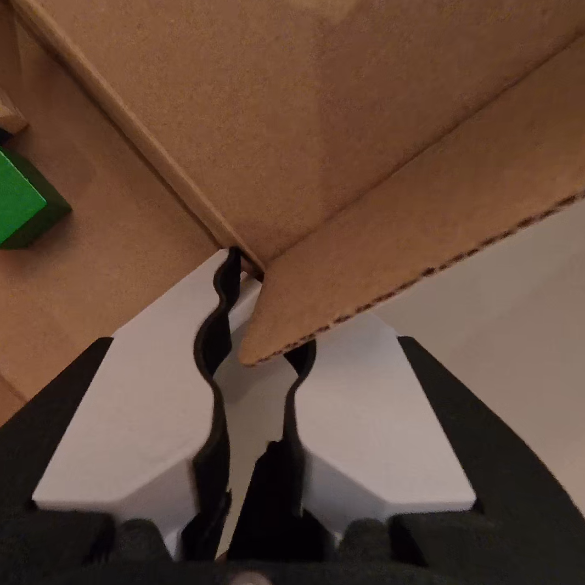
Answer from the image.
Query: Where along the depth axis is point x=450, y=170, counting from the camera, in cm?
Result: About 7.5 centimetres
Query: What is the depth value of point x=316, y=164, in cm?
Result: About 10.4 centimetres
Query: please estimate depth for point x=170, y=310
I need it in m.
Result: About 0.100 metres
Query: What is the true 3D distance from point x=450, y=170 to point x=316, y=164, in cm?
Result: About 3.6 centimetres
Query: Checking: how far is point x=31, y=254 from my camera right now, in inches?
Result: About 6.4 inches
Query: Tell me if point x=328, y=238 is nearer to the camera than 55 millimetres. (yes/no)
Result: No
